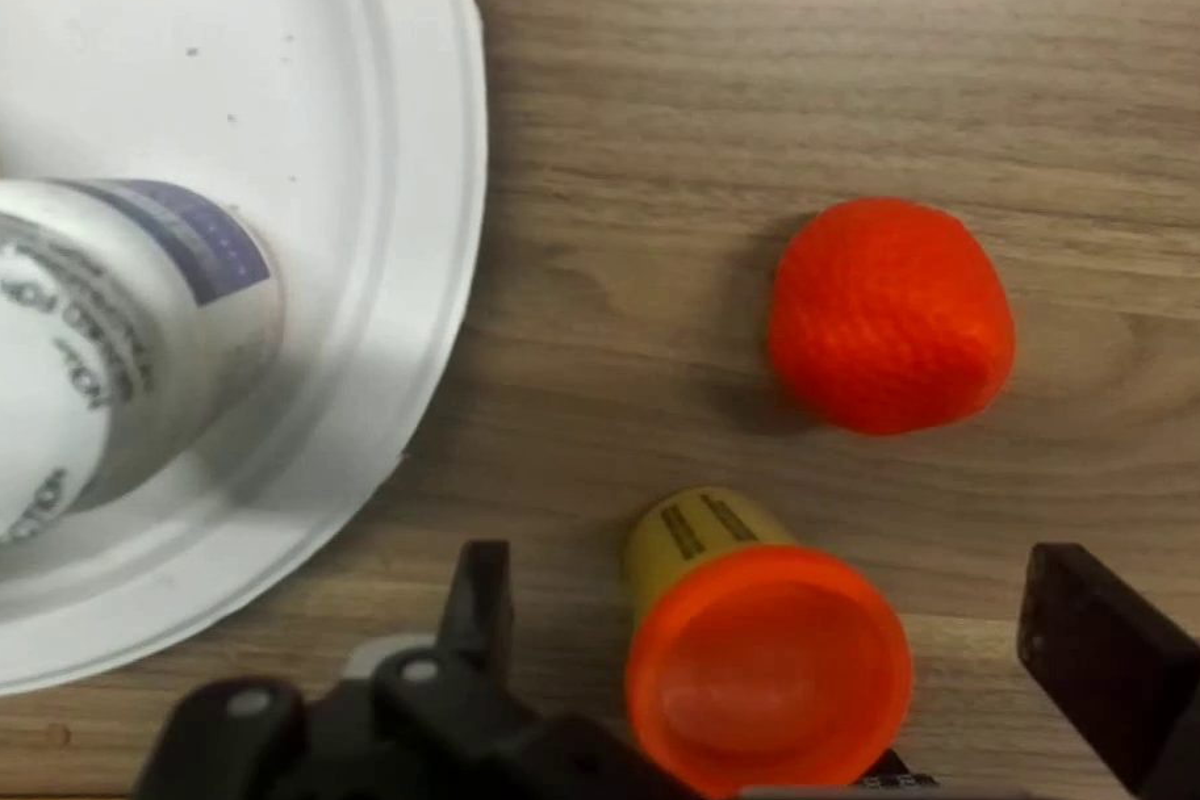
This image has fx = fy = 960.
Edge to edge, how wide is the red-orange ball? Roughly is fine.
Probably around 4 centimeters.

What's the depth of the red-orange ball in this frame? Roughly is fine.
The depth is 17 centimeters.

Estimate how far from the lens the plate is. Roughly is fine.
It's about 18 centimeters away.

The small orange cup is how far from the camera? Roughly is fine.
Close to 17 centimeters.

